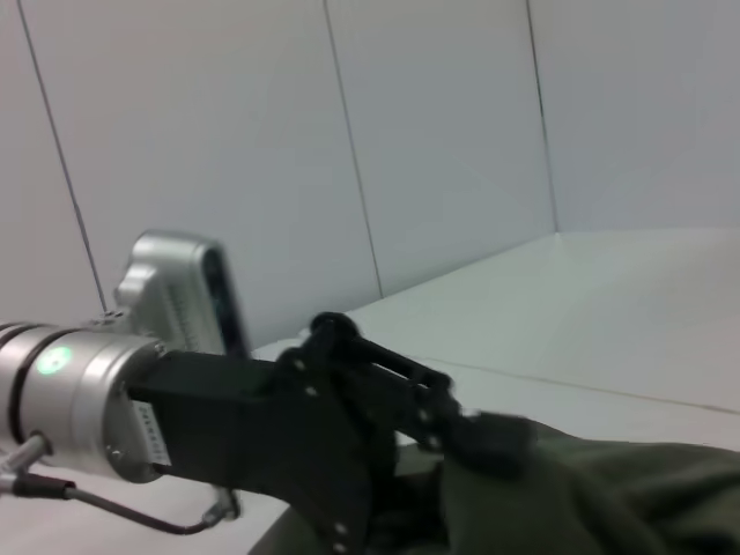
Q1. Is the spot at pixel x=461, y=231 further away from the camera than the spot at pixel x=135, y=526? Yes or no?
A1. Yes

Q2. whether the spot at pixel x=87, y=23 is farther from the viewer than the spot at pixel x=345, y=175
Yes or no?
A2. No

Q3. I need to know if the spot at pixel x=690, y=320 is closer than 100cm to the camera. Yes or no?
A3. Yes

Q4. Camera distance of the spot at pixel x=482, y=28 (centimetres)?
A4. 116.0

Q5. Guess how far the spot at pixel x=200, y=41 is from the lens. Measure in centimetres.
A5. 88.9

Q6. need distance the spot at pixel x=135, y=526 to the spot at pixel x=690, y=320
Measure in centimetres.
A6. 52.8

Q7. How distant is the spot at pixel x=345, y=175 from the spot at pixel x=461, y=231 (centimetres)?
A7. 24.7

